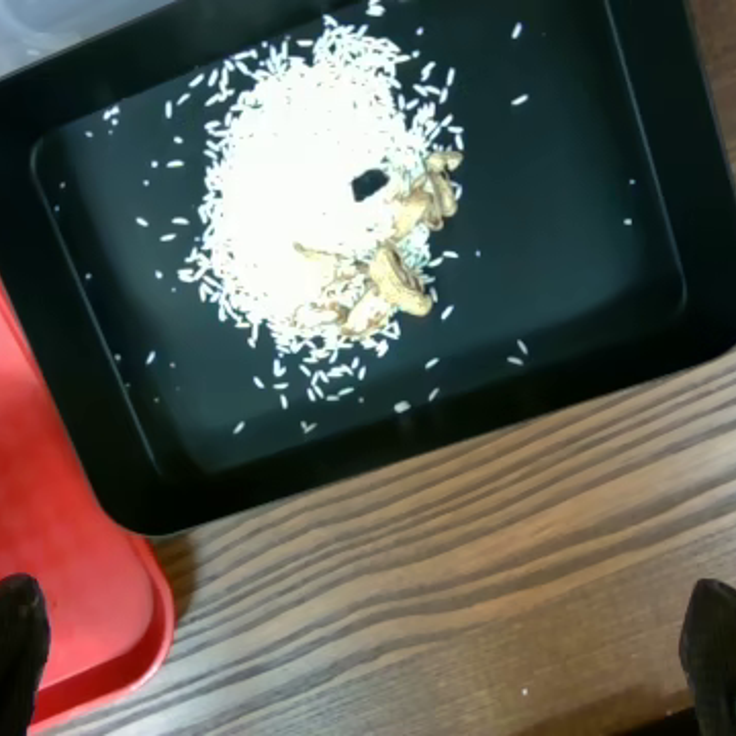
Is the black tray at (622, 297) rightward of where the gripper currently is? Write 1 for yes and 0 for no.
1
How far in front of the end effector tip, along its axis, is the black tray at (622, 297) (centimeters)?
Close to 19.5 centimeters.
